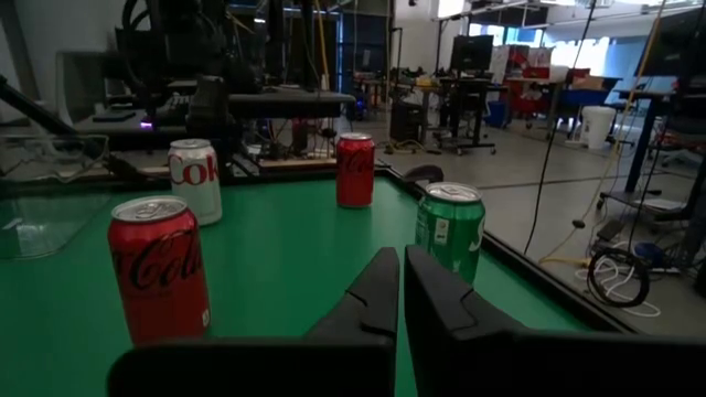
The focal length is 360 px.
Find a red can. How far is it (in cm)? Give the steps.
Position in the image: (354, 148)
Opposite edges: (355, 133), (355, 206)
Size in the image = 206 - 133 = 73 px
Physical size ≈ 12.1 cm
Depth = focal length · physical size / size in the image = 360 · 12.1 / 73 = 59.7 cm
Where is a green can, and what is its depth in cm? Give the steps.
Position in the image: (452, 210)
Opposite edges: (416, 225), (481, 235)
Size in the image = √((481 - 416)² + (235 - 225)²) = 66 px
Physical size ≈ 6.1 cm
Depth = focal length · physical size / size in the image = 360 · 6.1 / 66 = 33.3 cm
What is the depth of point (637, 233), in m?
2.628
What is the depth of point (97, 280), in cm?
39.3
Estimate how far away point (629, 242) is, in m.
2.314
